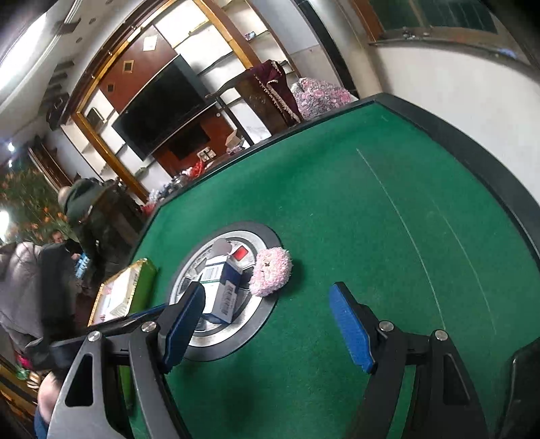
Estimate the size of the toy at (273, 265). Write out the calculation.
True size ≈ 5.5 cm
Edge pixels: (264, 297), (279, 246)
Apparent size = √((279 − 264)² + (297 − 246)²) = 53 px
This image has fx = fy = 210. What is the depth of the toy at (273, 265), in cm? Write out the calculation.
Depth = focal length × true size ÷ apparent size = 210 × 5.5 ÷ 53 = 21.8 cm
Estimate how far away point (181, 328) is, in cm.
7.7
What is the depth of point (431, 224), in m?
0.17
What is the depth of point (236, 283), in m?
0.24
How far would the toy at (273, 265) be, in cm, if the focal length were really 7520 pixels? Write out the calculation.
Depth = focal length × true size ÷ apparent size = 7520 × 5.5 ÷ 53 = 780.4 cm
